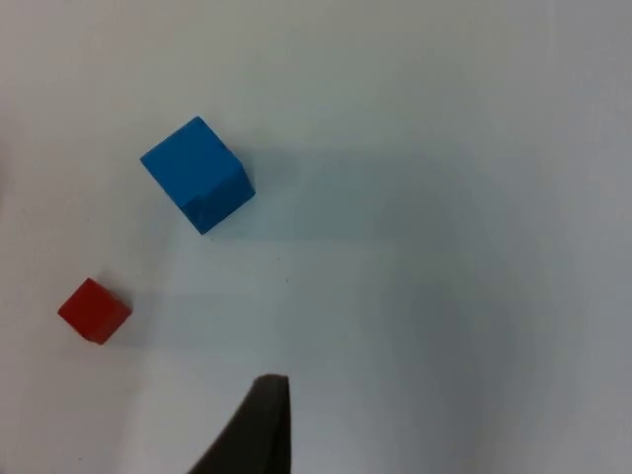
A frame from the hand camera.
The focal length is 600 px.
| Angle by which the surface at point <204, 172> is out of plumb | 89 degrees |
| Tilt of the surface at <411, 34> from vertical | 90 degrees |
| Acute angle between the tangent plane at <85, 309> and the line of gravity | 85 degrees |
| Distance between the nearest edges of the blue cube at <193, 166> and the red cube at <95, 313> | 68 millimetres |
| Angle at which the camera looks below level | 70 degrees |
